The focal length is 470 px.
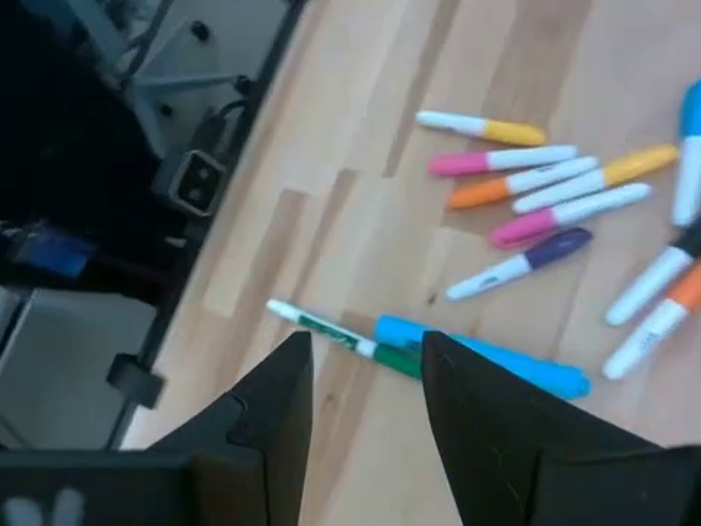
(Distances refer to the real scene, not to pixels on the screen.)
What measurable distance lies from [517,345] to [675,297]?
0.267 feet

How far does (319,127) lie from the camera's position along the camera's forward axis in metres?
0.382

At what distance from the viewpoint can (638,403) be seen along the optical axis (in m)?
0.253

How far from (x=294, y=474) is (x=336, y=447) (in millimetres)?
240

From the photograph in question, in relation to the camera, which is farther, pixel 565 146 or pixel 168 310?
pixel 168 310

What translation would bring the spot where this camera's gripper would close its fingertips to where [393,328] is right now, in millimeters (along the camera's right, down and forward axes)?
(23, 21, 187)

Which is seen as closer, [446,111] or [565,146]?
[565,146]

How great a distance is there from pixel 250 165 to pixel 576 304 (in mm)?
267

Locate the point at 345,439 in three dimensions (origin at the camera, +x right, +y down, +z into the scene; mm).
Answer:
(-4, 113, 303)

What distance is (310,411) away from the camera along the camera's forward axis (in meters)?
0.093

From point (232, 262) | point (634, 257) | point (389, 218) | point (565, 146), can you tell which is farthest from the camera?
point (232, 262)

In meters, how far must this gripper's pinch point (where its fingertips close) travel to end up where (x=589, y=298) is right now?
0.211

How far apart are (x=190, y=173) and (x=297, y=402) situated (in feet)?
1.051

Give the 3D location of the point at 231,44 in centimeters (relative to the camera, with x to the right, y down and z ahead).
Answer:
(-11.7, -21.4, 45.7)

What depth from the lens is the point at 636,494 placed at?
4.5cm

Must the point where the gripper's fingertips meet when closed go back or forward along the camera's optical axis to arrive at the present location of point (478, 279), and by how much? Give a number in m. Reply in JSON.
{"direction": "forward", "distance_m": 0.182}

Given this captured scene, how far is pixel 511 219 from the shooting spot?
0.304 meters

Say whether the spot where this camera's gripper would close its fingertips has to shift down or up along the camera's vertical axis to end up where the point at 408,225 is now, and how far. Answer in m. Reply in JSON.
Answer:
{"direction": "up", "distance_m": 0.045}

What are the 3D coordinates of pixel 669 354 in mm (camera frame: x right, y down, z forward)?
(165, 47, 254)

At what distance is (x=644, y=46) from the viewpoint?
0.304 m

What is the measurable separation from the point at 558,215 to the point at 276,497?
0.862 ft

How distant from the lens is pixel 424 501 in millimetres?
276

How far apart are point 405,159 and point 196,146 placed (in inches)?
6.42

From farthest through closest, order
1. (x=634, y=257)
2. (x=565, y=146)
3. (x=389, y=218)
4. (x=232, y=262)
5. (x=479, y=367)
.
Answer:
(x=232, y=262) > (x=389, y=218) > (x=565, y=146) > (x=634, y=257) > (x=479, y=367)

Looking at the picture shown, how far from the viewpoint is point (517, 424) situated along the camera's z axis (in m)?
0.066

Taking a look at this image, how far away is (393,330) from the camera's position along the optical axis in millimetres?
295

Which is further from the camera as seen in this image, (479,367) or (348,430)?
(348,430)
